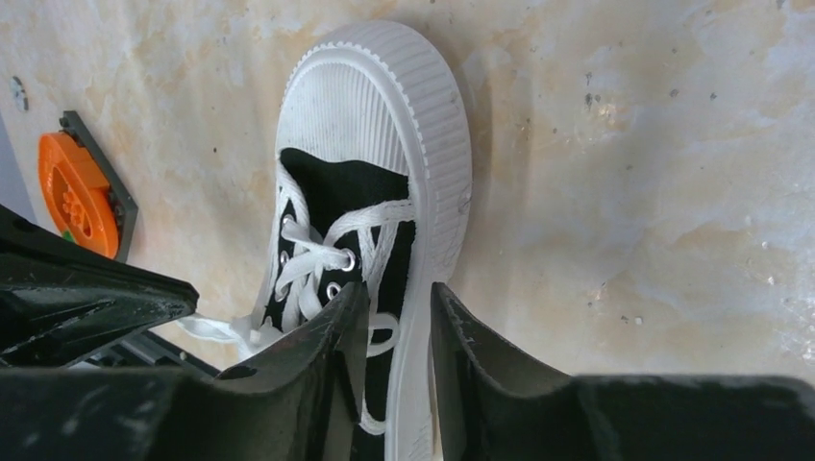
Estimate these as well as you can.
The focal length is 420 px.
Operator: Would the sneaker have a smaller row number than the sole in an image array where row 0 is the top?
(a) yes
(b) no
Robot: (b)
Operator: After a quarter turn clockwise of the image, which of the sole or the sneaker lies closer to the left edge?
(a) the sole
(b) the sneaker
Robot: (b)
